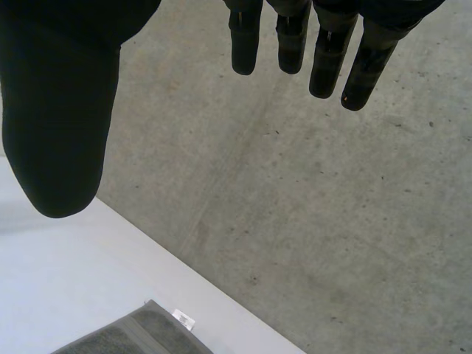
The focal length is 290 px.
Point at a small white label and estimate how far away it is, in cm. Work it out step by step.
Position in the image: (187, 322)
Edges: (174, 310), (192, 326)
Span in the image = √((192 − 174)² + (326 − 310)²) = 24 px
Actual span ≈ 4.6 cm
Distance = focal length × actual span / span in the image = 290 × 4.6 / 24 = 55.6 cm
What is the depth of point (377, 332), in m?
0.643
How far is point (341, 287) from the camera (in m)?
0.671
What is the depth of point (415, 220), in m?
0.630
